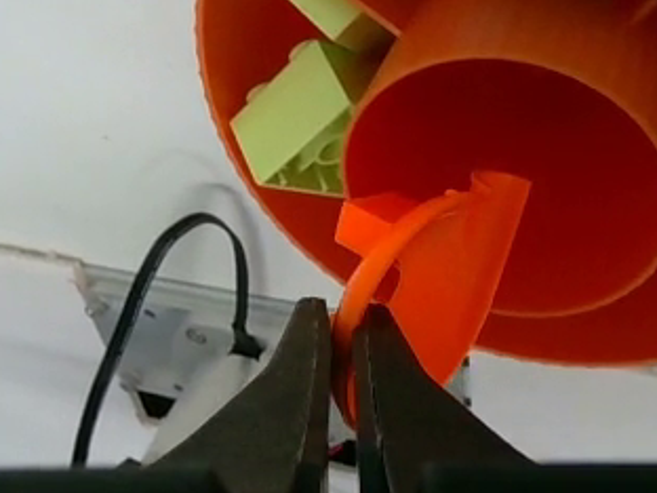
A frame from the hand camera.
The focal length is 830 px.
Report the depth value at the spot at (188, 87).
about 32.0 centimeters
Camera distance of the spot at (620, 199)?
about 16.5 centimeters
What's the front-to-back distance from the spot at (386, 207) to the spot at (205, 355), relative to the camera?
about 23.7 centimeters
